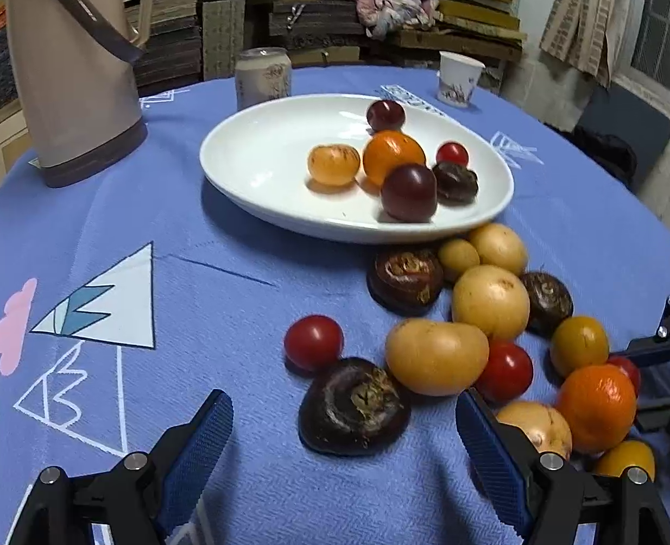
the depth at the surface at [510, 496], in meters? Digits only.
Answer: 0.061
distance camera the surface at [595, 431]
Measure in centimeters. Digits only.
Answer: 10.3
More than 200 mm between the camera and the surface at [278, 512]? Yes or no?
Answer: No
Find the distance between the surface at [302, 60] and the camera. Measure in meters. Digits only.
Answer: 1.153
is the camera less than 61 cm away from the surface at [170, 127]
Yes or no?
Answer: Yes
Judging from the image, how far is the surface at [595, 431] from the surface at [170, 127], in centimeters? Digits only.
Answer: 49.6
